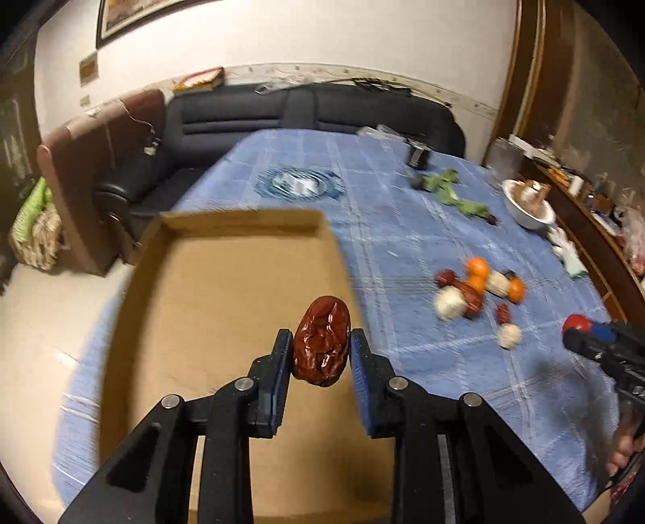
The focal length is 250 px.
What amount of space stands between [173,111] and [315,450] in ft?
5.609

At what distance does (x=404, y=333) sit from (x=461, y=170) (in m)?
0.566

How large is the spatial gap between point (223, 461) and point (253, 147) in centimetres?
58.9

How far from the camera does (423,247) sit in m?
0.320

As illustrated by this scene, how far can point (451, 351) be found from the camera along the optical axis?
21.7 centimetres

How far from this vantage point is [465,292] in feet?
0.789

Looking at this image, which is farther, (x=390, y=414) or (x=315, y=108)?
(x=315, y=108)

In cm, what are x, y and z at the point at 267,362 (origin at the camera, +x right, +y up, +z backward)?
(-2.1, -3.6, -9.2)

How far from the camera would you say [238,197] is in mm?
364

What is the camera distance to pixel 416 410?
0.062 metres

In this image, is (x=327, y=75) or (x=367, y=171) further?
(x=327, y=75)

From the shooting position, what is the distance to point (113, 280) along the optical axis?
111.3 centimetres

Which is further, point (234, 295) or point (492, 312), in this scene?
point (492, 312)

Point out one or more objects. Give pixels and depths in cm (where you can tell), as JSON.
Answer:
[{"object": "chair", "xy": [93, 169]}, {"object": "glove", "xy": [569, 254]}, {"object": "wrinkled red date", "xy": [321, 341], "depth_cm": 10.7}, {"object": "dark sofa", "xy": [282, 117], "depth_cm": 114.1}, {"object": "shallow cardboard tray", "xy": [210, 306], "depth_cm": 21.8}, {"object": "white bowl", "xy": [528, 206], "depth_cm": 39.9}]

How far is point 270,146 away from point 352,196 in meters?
0.274

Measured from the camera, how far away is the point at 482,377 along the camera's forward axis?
0.643ft

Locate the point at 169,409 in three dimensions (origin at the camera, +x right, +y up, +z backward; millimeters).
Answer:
(-49, -45, -60)

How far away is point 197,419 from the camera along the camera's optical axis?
0.206 feet
